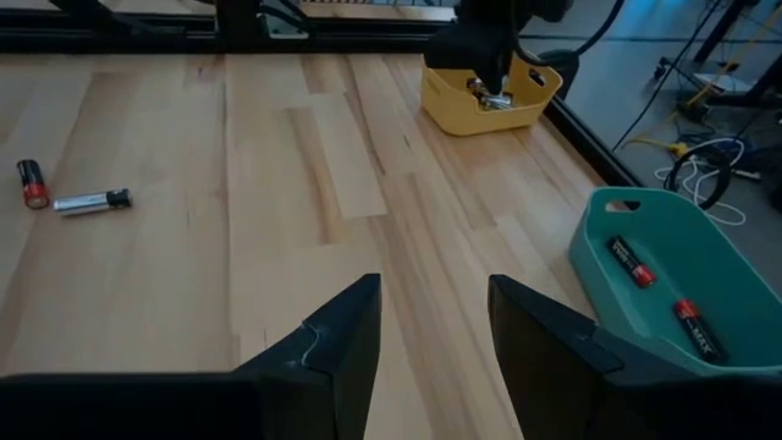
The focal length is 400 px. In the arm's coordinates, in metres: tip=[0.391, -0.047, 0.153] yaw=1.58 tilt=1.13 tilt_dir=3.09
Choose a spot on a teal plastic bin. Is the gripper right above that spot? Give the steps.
Teal plastic bin: pixel (701, 269)
Going straight down, the gripper lands: below the picture
Error right in the picture ≈ 0.254 m
Error up in the picture ≈ 0.130 m
Picture right, in the arm's axes = (cos(yaw), sin(yaw)) = (cos(1.58), sin(1.58)) = (-0.009, 1.000)
Picture up, in the arm's axes = (-sin(yaw), cos(yaw)) = (-1.000, -0.009)
Move = error right × picture right + error up × picture up = 0.254 × (-0.009, 1.000) + 0.130 × (-1.000, -0.009) = (-0.132, 0.253) m
New position = tip + move = (0.391, -0.047) + (-0.132, 0.253) = (0.259, 0.206) m
Distance to move = √((-0.132)² + 0.253²) = 0.285 m
Lined up (within 0.02 m)? 0.285 ≥ 0.02, so no
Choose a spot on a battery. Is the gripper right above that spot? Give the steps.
Battery: pixel (33, 187)
Going straight down, the gripper lands: below the picture
Error right in the picture ≈ -0.277 m
Error up in the picture ≈ 0.170 m
Picture right, in the arm's axes = (cos(yaw), sin(yaw)) = (cos(1.58), sin(1.58)) = (-0.009, 1.000)
Picture up, in the arm's axes = (-sin(yaw), cos(yaw)) = (-1.000, -0.009)
Move = error right × picture right + error up × picture up = -0.277 × (-0.009, 1.000) + 0.170 × (-1.000, -0.009) = (-0.168, -0.279) m
New position = tip + move = (0.391, -0.047) + (-0.168, -0.279) = (0.223, -0.326) m
Distance to move = √((-0.168)² + (-0.279)²) = 0.326 m
Lined up (within 0.02 m)? 0.326 ≥ 0.02, so no
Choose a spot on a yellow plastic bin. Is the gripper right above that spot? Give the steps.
Yellow plastic bin: pixel (449, 103)
Going straight down, the gripper lands: below the picture
Error right in the picture ≈ 0.062 m
Error up in the picture ≈ 0.324 m
Picture right, in the arm's axes = (cos(yaw), sin(yaw)) = (cos(1.58), sin(1.58)) = (-0.009, 1.000)
Picture up, in the arm's axes = (-sin(yaw), cos(yaw)) = (-1.000, -0.009)
Move = error right × picture right + error up × picture up = 0.062 × (-0.009, 1.000) + 0.324 × (-1.000, -0.009) = (-0.325, 0.059) m
New position = tip + move = (0.391, -0.047) + (-0.325, 0.059) = (0.066, 0.012) m
Distance to move = √((-0.325)² + 0.059²) = 0.330 m
Lined up (within 0.02 m)? 0.330 ≥ 0.02, so no
